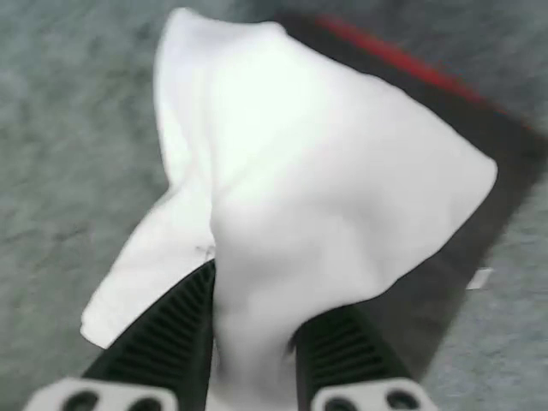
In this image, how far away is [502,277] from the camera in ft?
0.859

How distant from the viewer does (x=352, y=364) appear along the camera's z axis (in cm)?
8.6

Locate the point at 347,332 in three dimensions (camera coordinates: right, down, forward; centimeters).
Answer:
(1.6, 3.1, 9.6)

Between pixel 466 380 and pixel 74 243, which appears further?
pixel 466 380

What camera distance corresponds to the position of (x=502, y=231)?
25.2 centimetres

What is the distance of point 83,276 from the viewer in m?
0.233

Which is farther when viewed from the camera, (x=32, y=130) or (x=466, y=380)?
(x=466, y=380)

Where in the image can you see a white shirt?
[317,172]

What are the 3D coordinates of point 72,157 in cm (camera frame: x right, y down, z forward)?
(-11.6, -2.7, 21.4)

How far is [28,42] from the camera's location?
19.7 centimetres

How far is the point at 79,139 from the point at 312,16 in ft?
0.467

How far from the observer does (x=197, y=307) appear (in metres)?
0.104

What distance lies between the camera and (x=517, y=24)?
0.216m

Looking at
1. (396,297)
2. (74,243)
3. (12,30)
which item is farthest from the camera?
(396,297)

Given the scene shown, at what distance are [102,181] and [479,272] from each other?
244 mm

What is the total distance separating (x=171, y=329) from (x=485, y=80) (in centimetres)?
21.9

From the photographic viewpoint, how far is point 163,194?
0.224m

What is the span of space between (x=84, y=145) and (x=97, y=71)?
0.040 metres
